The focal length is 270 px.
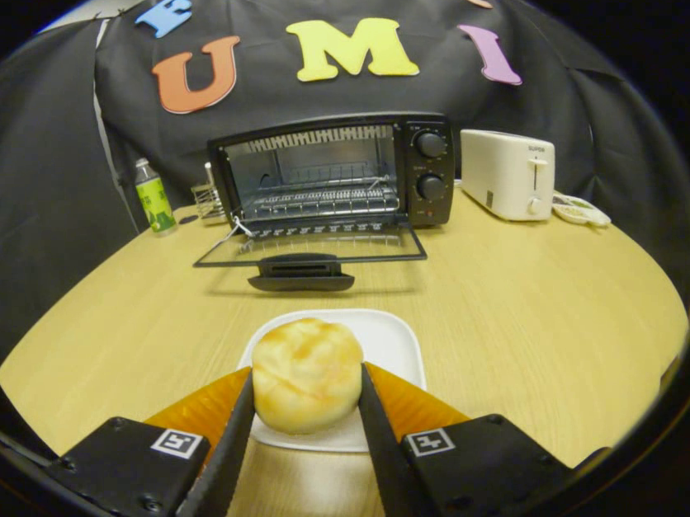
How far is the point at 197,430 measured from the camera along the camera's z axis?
6.7 centimetres

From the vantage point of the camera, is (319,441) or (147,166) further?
(147,166)

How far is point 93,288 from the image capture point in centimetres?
33.8

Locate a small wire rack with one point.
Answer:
(207, 200)

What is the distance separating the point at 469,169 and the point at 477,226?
0.580ft

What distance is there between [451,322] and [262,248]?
28.9 centimetres

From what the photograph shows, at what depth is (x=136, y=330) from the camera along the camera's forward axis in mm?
233

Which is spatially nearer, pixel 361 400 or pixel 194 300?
pixel 361 400

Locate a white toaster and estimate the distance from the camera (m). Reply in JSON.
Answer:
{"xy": [507, 174], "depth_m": 0.356}

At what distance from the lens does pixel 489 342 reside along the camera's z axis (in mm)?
193

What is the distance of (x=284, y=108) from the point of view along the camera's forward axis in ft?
2.027

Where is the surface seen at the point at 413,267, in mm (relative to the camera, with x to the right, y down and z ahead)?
(82, 12, 312)

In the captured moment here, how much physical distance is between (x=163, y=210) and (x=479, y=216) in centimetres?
63.8

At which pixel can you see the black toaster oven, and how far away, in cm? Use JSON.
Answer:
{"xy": [335, 174], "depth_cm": 55.4}

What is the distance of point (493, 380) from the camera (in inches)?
6.21

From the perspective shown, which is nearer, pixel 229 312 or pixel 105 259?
pixel 229 312

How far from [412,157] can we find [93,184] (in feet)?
3.011

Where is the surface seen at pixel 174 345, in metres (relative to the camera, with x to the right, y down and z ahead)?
(-0.165, 0.098, 0.214)

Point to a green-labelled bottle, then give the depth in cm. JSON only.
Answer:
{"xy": [153, 199], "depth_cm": 45.5}

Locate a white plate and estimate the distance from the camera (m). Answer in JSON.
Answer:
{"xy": [396, 342], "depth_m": 0.205}

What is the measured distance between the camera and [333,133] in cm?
31.0

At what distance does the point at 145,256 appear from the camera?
0.432 metres
